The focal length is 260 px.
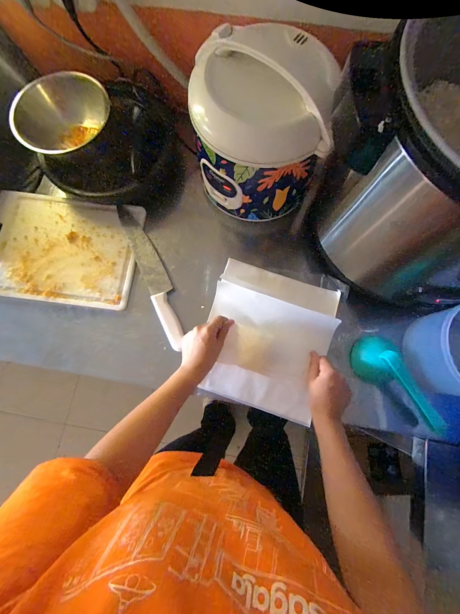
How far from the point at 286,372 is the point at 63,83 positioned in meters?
0.73

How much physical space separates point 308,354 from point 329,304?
115 mm

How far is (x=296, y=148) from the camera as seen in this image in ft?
1.34

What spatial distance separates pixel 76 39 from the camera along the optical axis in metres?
0.46

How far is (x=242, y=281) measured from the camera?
0.56 metres

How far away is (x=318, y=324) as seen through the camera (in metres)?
0.49

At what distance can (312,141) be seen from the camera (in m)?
0.39

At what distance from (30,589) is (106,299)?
1.449 feet

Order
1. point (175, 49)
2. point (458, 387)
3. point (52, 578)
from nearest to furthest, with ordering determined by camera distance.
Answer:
point (52, 578), point (458, 387), point (175, 49)

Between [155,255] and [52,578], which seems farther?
[155,255]

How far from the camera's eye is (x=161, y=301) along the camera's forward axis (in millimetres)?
532

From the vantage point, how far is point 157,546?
0.20m

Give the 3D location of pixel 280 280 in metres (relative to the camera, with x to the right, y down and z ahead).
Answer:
(0.109, -0.059, 0.557)

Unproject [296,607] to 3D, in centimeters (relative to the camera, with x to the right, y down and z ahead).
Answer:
(4.9, 22.0, 18.8)

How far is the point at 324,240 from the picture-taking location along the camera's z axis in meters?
0.53

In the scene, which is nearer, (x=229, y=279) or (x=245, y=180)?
(x=245, y=180)

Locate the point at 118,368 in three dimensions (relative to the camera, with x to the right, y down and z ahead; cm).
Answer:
(-24.0, 13.1, 55.0)

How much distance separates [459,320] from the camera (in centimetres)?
51.8

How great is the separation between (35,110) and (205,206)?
14.73 inches

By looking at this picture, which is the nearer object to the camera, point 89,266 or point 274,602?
point 274,602

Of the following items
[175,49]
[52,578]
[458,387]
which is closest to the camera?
[52,578]

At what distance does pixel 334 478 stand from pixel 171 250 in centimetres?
51.9

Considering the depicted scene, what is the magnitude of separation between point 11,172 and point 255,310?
0.66 metres
